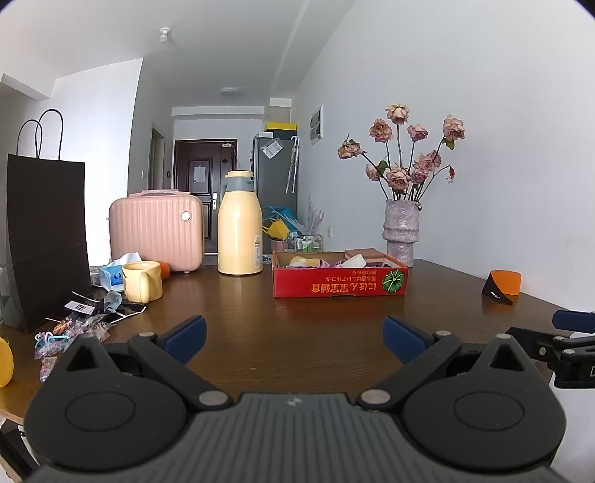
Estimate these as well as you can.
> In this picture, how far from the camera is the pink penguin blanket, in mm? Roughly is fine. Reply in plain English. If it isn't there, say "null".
null
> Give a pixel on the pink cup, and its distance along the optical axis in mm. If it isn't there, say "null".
null
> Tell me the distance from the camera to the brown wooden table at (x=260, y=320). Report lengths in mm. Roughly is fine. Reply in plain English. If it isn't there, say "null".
That's 495 mm.
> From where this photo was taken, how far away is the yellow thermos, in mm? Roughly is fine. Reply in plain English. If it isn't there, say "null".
The camera is 784 mm from the yellow thermos.
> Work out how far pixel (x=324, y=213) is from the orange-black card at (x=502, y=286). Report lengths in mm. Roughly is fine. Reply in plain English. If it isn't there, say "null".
About 1909 mm apart.
